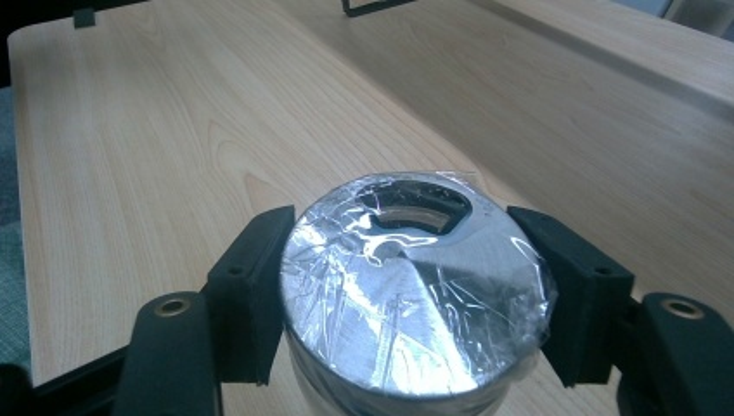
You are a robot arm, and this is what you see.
- Camera-to-lid located at x=416, y=286 range? Use a full sentence. (Use "not visible" if it's out of view.)
- The lid located at x=416, y=286 appears at a camera distance of 7.6 cm.
- Looking at this photo, what's the depth of point x=392, y=132? Use a full sentence.
- The estimated depth of point x=392, y=132 from the camera is 32.7 cm.
